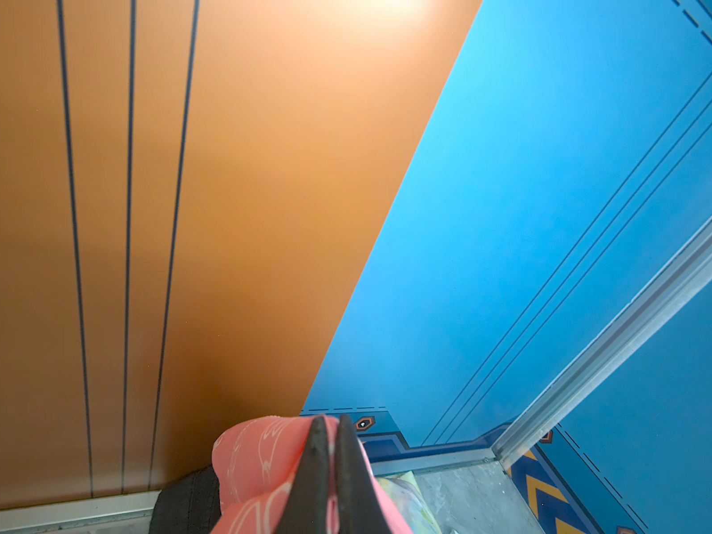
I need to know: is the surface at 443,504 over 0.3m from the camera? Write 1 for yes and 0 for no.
1
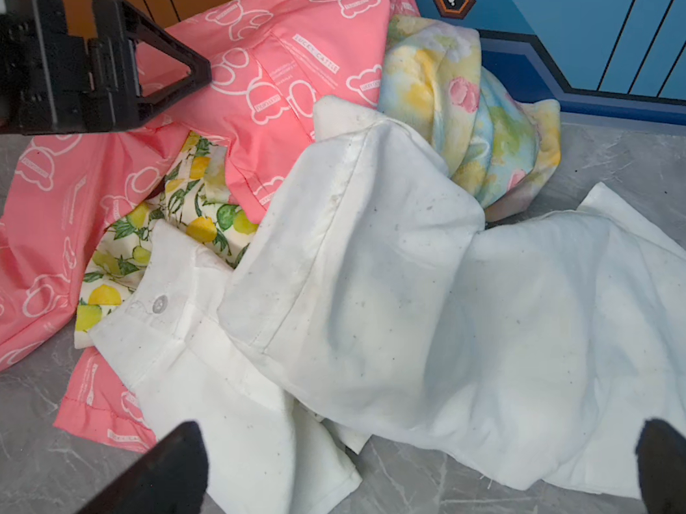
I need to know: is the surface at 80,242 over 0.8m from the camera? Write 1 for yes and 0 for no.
0
